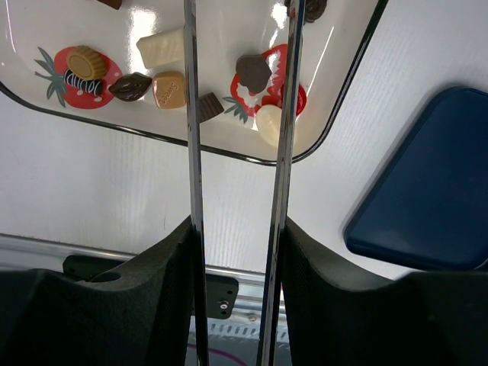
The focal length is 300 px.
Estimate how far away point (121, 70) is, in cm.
22.6
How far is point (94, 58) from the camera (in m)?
0.21
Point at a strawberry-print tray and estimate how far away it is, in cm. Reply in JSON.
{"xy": [41, 30], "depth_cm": 21.0}
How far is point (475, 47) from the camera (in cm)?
22.2
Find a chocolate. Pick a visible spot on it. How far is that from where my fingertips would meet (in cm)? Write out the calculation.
Where the fingertips would meet: pixel (237, 221), depth ≈ 14.9 cm
Chocolate: pixel (131, 87), depth ≈ 22.3 cm
Ahead = object depth - fingertip depth = 22.3 - 14.9 = 7.4 cm
Right of the fingertips ≈ -8.1 cm
Down from the fingertips ≈ -9.1 cm
Distance = √(ahead² + right² + down²) = √(7.4² + (-8.1)² + (-9.1)²) = 14.3 cm
